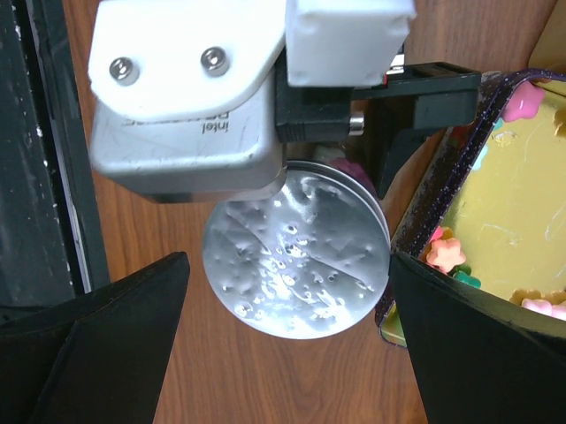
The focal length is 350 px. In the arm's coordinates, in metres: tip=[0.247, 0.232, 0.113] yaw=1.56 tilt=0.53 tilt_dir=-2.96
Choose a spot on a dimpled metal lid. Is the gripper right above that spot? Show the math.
Dimpled metal lid: at (297, 260)
Spot straight below the gripper: (287, 255)
Offset right in the picture ≈ 0.004 m
Offset up in the picture ≈ -0.002 m
Picture right, in the arm's axes = (cos(yaw), sin(yaw)) = (cos(1.56), sin(1.56)) = (0.011, 1.000)
Picture up, in the arm's axes = (-sin(yaw), cos(yaw)) = (-1.000, 0.011)
Move = offset right × picture right + offset up × picture up = 0.004 × (0.011, 1.000) + (-0.002) × (-1.000, 0.011) = (0.002, 0.004) m
Goal = tip + move = (0.247, 0.232) + (0.002, 0.004) = (0.249, 0.236) m
Length of the move = √(0.002² + 0.004²) = 0.004 m
Lined up (within 0.02 m)? 0.004 < 0.02, so yes
